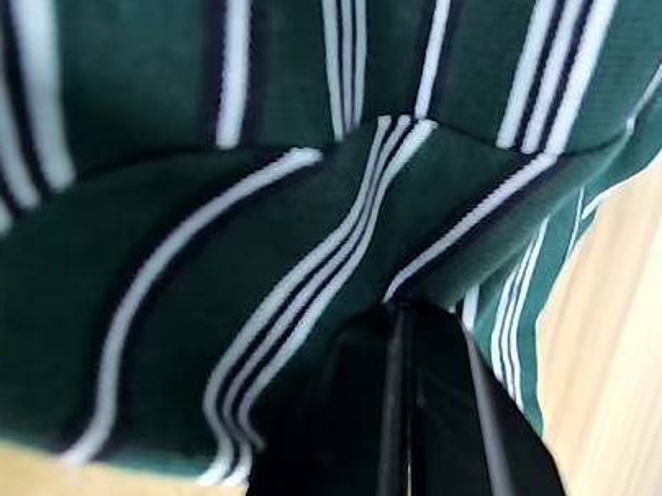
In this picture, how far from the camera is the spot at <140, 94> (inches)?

about 2.6in

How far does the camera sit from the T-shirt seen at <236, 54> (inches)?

about 2.6in

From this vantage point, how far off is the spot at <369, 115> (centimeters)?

about 8.0cm

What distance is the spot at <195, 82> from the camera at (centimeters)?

about 6.5cm

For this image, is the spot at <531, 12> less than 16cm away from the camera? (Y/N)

Y

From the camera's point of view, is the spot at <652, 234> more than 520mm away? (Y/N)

N

